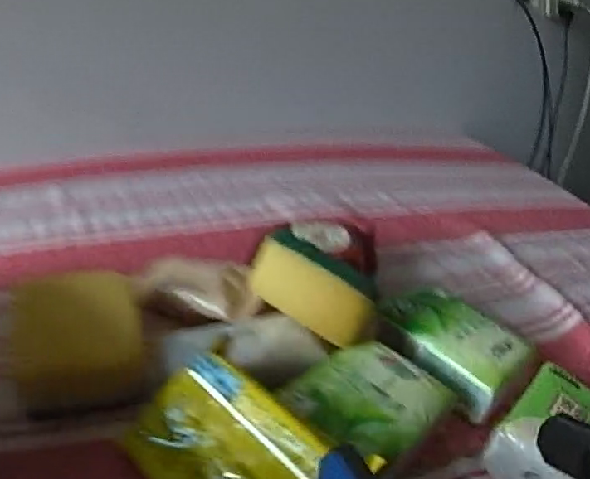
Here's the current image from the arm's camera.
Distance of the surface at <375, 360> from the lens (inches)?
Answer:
8.2 in
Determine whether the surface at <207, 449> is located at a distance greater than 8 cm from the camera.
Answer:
Yes
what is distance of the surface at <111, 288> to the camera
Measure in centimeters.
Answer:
22.0 cm
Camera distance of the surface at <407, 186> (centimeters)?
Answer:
48.5 cm
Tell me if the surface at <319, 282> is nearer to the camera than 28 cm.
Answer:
Yes
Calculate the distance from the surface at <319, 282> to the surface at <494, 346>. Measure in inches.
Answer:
3.7 in
